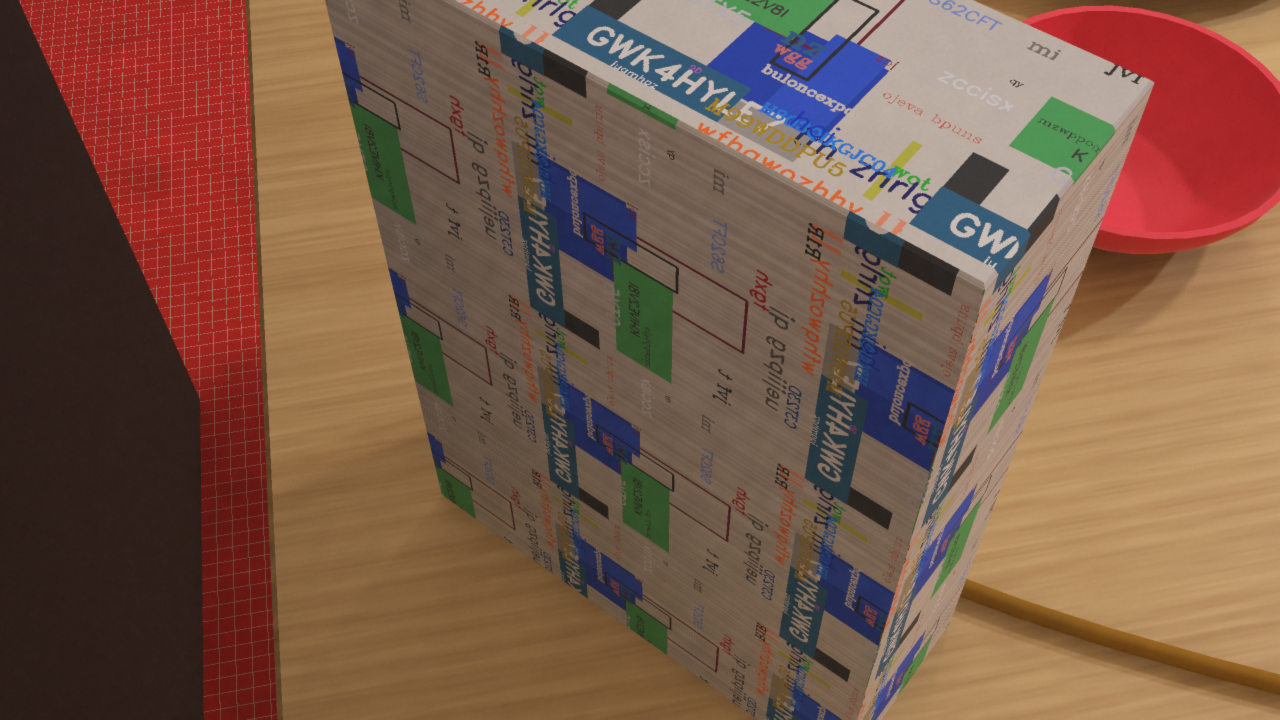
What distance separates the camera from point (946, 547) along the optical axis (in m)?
0.331

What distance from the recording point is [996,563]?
17.04 inches

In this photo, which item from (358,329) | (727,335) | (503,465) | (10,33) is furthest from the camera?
(10,33)

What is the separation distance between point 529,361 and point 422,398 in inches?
2.84

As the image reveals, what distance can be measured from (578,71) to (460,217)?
0.242ft

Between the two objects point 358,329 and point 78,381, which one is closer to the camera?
point 358,329

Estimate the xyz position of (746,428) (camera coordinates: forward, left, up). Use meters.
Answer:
(0.296, -0.022, -0.014)

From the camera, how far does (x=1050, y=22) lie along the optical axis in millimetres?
533

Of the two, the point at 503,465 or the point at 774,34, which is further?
the point at 503,465

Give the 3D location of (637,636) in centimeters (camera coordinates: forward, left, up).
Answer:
(41.9, 0.1, -8.3)

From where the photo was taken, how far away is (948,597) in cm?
38.5

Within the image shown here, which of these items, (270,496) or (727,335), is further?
(270,496)

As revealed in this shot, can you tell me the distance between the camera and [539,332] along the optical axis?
12.91 inches

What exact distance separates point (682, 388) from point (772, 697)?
12.2 centimetres

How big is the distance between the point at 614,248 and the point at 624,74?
0.044 meters

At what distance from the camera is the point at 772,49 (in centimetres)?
25.2

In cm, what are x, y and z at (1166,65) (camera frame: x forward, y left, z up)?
(53.7, -20.1, 11.3)

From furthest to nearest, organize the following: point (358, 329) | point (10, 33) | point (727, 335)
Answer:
point (10, 33) > point (358, 329) > point (727, 335)

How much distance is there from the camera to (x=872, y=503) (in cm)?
28.3

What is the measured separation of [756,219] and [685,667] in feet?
0.663

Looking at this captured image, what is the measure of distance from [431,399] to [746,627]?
0.110m

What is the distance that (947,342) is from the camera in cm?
23.4

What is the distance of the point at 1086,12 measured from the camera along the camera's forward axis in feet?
1.752
